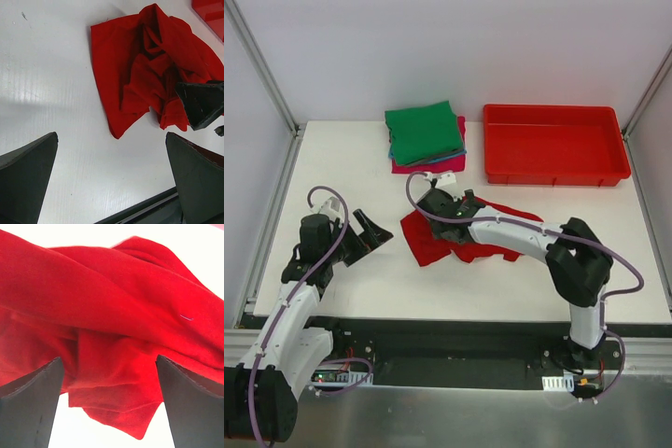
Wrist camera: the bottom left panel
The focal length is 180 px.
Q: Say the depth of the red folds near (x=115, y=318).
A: around 143mm
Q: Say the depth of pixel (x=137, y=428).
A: around 198mm
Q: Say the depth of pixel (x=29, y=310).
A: around 129mm
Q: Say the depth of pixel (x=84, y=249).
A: around 157mm
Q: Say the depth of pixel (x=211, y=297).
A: around 170mm
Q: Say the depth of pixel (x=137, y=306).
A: around 152mm
